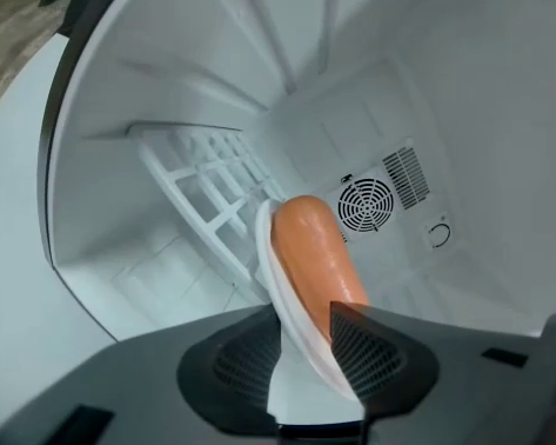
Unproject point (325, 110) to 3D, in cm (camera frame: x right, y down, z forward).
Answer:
(5.7, -14.7, 20.0)

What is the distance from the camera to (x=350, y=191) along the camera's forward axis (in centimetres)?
23.4

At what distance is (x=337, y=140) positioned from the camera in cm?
21.3

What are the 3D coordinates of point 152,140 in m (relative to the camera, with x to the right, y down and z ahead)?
(-0.074, -0.046, 0.088)

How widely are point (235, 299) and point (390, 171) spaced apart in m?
0.318

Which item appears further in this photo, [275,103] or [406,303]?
[406,303]

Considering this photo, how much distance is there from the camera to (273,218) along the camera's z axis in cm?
13.1

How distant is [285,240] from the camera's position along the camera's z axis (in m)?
0.117

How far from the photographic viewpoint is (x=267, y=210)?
0.134 meters

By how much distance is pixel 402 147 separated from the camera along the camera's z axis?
0.637 ft

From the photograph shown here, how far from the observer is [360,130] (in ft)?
0.657

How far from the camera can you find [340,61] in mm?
146

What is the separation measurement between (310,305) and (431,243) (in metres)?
0.273

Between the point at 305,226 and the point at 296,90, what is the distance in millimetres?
169

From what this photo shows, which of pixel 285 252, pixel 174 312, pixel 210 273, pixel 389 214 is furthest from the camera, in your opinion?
pixel 210 273

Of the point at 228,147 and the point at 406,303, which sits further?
the point at 406,303

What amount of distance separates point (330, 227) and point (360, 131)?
0.541ft

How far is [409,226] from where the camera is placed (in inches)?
9.32

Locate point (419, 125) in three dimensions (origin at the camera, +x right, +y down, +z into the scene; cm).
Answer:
(18.7, -13.3, 17.5)

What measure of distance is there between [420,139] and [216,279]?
0.375 meters

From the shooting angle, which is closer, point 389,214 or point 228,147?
point 228,147

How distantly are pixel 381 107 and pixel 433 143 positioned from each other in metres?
0.091

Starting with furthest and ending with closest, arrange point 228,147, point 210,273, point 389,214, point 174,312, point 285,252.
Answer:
point 210,273
point 389,214
point 174,312
point 228,147
point 285,252
